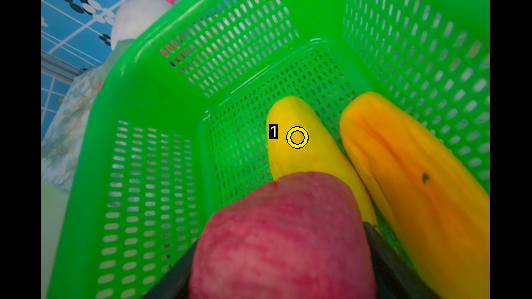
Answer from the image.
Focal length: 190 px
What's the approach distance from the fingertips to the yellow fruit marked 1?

It's 56 millimeters.

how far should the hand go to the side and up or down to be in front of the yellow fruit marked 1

Shift it 9 millimeters right and 19 millimeters up.

